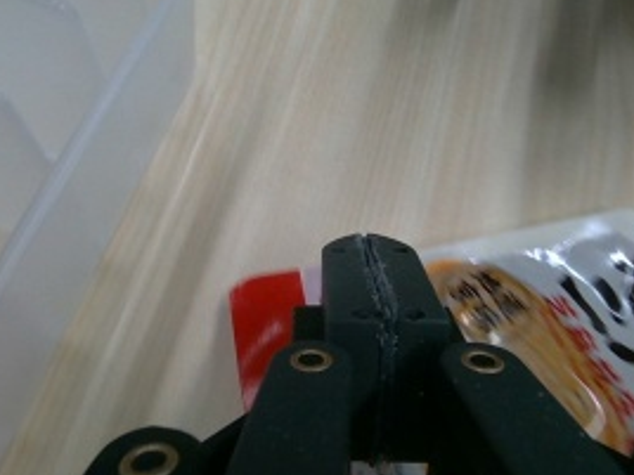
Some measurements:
How far off is the surface at (136, 324) from whoever took this picture (mm)? 138 millimetres
depth from camera for the surface at (438, 57)
(in mm) 195 millimetres
What's the camera's distance to the surface at (583, 98) (mm)? 191 millimetres
Give me the range from the camera to the surface at (88, 135). (in mm) 105 millimetres
What's the distance from my viewpoint to the surface at (519, 261) (mm)? 151 millimetres
What is the distance between the camera and the surface at (616, 202) (mm)? 170 millimetres
What's the camera's distance to the surface at (531, 381) (mm)? 64 millimetres
